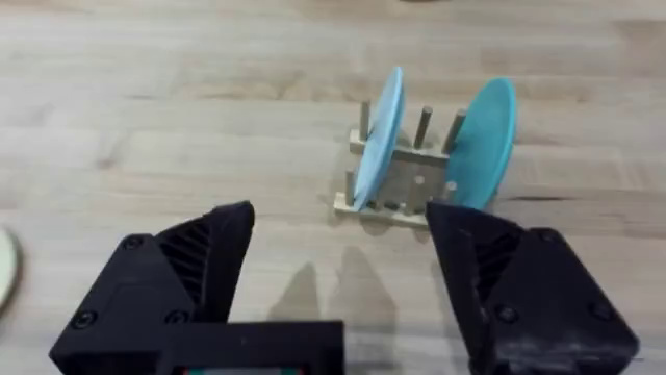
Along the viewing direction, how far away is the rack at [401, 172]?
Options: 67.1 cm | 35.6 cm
35.6 cm
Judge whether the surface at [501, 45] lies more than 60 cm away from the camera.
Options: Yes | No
No
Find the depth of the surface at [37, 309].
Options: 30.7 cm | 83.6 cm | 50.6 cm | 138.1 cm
30.7 cm
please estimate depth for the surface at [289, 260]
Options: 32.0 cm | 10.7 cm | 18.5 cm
32.0 cm
